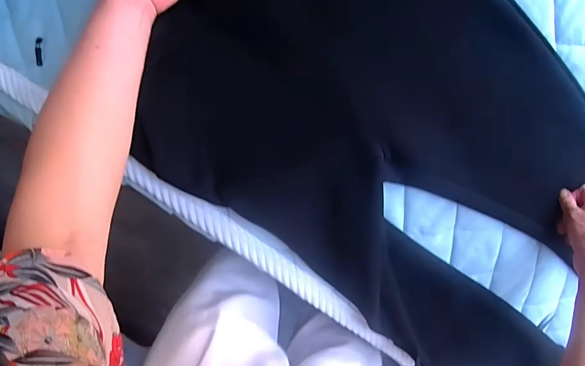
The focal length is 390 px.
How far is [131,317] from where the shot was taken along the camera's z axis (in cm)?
114.7

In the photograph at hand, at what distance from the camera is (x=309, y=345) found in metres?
0.589

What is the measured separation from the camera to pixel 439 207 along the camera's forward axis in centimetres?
43.3

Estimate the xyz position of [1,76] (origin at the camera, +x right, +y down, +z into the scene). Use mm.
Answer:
(-336, -147, 365)

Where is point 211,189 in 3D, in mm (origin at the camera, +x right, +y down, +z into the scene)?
(-85, 7, 409)

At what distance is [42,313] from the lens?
159 millimetres

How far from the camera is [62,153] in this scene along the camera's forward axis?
22.2 centimetres

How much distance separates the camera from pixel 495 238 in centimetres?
44.4

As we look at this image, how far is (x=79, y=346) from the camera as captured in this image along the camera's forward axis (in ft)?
0.527

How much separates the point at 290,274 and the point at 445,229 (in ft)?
0.661

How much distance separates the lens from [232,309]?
1.640ft

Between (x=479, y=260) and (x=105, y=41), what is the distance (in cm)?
47.6

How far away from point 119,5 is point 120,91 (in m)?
0.074

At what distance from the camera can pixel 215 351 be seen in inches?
16.58

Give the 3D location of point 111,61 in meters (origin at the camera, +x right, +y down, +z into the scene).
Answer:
(-0.126, -0.093, 0.255)
